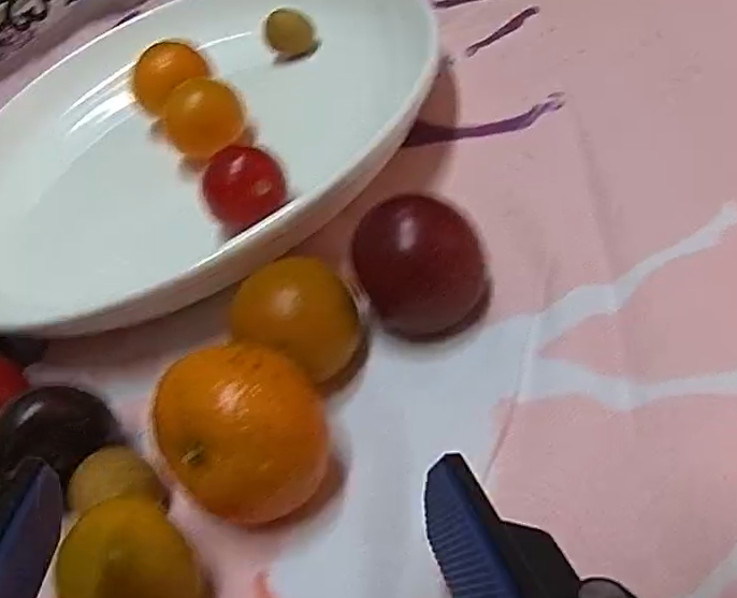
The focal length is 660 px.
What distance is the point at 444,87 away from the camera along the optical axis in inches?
10.44

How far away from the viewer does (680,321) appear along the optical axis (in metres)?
0.160

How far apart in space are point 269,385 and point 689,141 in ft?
0.529

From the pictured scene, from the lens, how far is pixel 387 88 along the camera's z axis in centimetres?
26.0

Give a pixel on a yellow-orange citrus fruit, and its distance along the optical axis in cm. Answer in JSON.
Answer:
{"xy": [130, 568], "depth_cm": 12.8}

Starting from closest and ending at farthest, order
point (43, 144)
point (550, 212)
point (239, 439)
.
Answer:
point (239, 439) < point (550, 212) < point (43, 144)

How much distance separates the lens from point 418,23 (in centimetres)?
25.4

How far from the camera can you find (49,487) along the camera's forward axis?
103 millimetres

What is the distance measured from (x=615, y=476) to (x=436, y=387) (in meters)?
0.053

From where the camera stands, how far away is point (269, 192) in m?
0.210

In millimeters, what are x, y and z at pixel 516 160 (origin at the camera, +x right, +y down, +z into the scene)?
(52, -47, 222)

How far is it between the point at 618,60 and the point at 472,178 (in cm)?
8.9

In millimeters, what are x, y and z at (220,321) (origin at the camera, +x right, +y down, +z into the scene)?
(-48, 7, 212)

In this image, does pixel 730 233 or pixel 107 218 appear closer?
pixel 730 233

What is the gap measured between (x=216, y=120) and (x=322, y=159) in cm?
4.5

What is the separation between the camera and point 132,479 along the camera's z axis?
158mm

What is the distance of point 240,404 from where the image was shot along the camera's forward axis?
13.9cm

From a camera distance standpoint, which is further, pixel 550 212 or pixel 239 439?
pixel 550 212
